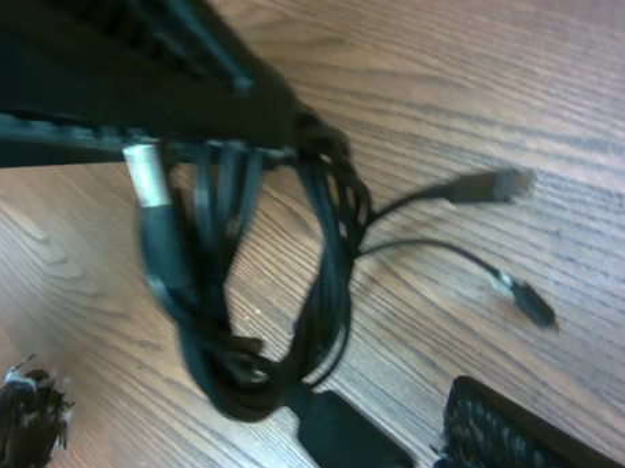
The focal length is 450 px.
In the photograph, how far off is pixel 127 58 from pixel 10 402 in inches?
2.51

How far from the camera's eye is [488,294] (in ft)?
0.91

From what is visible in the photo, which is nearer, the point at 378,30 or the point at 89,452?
the point at 378,30

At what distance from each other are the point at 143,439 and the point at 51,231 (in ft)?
0.75

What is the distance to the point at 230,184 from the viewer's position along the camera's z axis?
0.346 ft

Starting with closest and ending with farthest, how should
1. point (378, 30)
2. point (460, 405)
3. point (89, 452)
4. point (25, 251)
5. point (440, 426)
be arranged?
point (460, 405) → point (440, 426) → point (378, 30) → point (89, 452) → point (25, 251)

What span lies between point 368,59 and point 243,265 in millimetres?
175

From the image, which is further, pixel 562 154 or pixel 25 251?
pixel 25 251

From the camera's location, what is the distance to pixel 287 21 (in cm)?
34.5

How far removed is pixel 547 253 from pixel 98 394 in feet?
1.23

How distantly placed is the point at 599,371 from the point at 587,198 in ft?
0.31

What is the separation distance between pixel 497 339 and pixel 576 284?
0.05m

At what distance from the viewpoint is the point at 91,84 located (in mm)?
70

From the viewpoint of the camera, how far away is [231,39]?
100mm

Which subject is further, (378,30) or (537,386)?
(378,30)

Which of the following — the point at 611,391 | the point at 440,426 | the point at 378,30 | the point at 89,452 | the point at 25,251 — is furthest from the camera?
the point at 25,251

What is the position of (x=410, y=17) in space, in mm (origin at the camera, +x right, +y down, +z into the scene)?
(65, -147, 310)

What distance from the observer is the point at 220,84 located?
9.3cm

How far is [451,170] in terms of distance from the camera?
292mm

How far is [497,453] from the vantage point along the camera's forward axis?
8.2 centimetres

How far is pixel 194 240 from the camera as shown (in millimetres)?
102

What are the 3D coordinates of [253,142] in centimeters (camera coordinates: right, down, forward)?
(-1.4, -2.1, 10.1)

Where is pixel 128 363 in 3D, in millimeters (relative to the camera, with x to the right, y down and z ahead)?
(-163, 114, 376)
